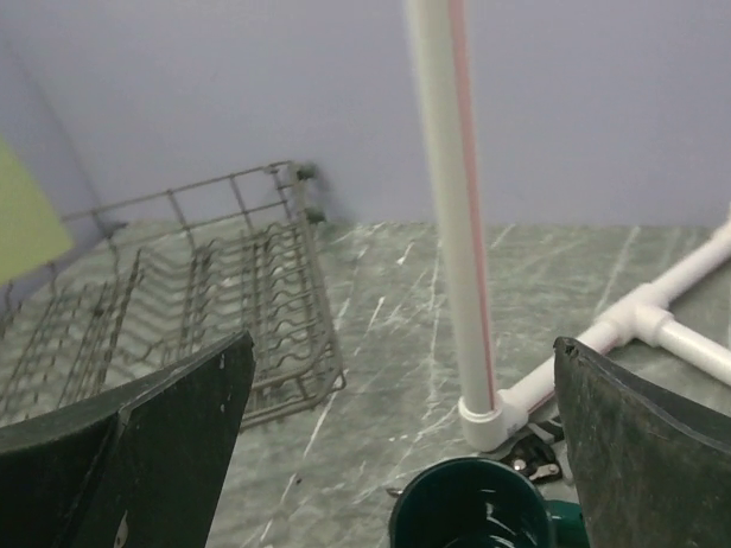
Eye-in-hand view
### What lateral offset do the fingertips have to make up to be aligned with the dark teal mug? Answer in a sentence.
Relative to the jaws, the side-to-side position of the dark teal mug is 0.041 meters right.

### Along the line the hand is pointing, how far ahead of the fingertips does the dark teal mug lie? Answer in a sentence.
The dark teal mug lies ahead of the gripper tips, along the gripper axis, by 0.014 meters.

